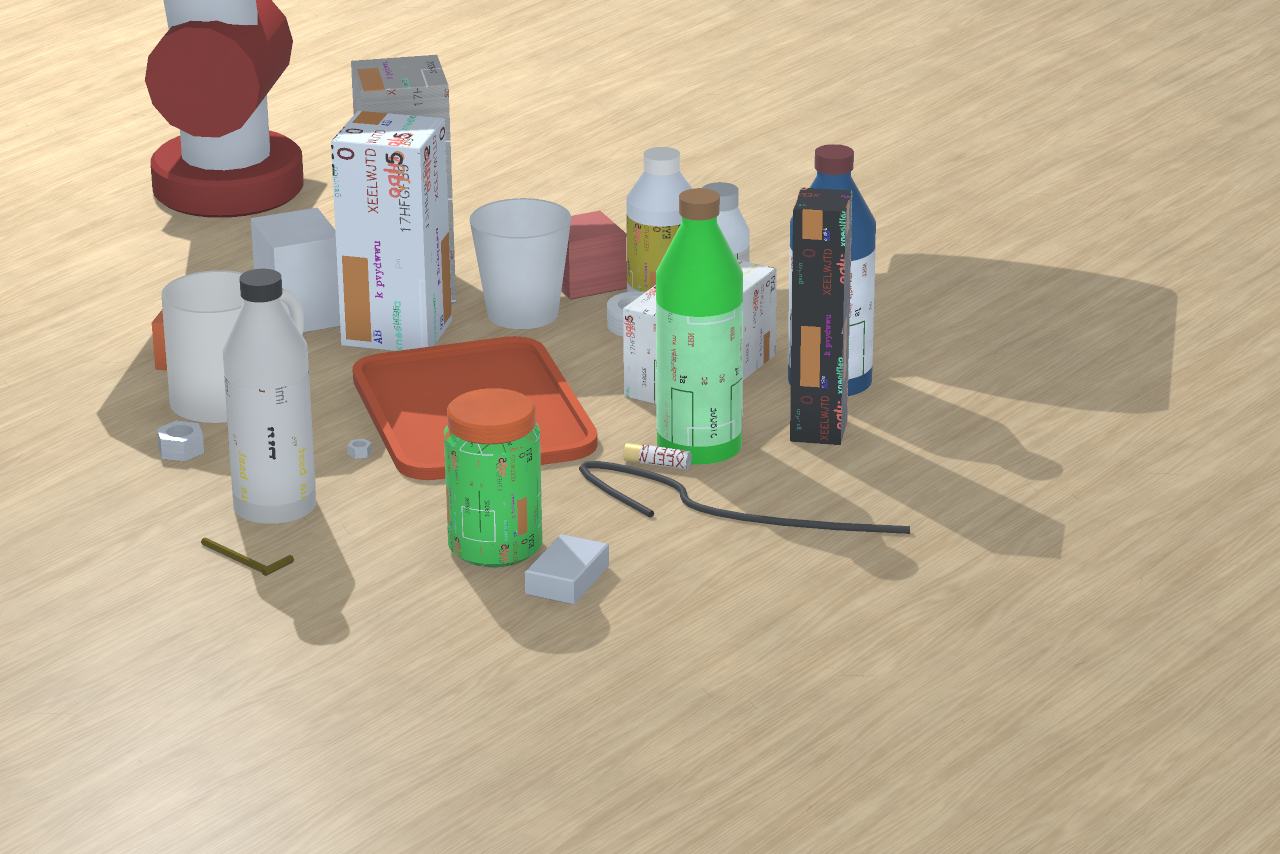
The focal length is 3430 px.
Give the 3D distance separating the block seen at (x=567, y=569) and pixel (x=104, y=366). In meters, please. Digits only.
0.53
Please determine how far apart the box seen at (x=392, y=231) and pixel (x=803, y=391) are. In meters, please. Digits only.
0.37
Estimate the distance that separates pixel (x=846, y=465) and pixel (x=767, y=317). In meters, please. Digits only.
0.19
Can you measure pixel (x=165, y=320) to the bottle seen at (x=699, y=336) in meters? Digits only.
0.42
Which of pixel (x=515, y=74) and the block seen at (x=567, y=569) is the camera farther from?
pixel (x=515, y=74)
